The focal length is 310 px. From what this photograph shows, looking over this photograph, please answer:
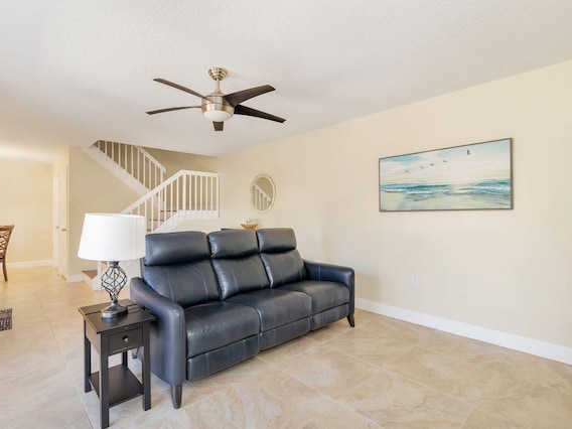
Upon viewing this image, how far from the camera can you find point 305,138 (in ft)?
15.3

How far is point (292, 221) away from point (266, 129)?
1.47m

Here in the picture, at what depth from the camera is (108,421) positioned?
1723mm

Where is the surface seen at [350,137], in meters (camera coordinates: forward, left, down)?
(4.07, -0.85, -1.01)

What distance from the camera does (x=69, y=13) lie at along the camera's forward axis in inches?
72.0

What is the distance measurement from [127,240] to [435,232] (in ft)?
9.76

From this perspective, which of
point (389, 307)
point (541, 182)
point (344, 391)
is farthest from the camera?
point (389, 307)

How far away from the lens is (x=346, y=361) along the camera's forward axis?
8.46ft

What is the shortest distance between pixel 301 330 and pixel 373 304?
140 cm

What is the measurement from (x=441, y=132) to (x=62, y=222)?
21.8ft

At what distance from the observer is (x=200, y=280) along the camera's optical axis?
267 centimetres

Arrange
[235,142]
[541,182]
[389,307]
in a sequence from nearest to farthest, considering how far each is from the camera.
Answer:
[541,182] < [389,307] < [235,142]

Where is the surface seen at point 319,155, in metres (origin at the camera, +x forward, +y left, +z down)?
(4.46, -0.48, -0.85)

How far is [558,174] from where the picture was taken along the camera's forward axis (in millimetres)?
2659

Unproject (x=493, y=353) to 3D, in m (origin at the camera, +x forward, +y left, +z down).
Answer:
(2.77, -1.82, 1.23)

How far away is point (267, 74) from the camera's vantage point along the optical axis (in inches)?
104

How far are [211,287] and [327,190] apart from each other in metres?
2.29

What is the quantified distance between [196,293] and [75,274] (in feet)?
13.5

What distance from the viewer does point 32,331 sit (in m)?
3.08

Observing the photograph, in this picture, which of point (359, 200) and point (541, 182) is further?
point (359, 200)

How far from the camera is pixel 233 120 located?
4.05 metres

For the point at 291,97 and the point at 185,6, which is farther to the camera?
the point at 291,97

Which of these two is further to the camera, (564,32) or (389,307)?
(389,307)
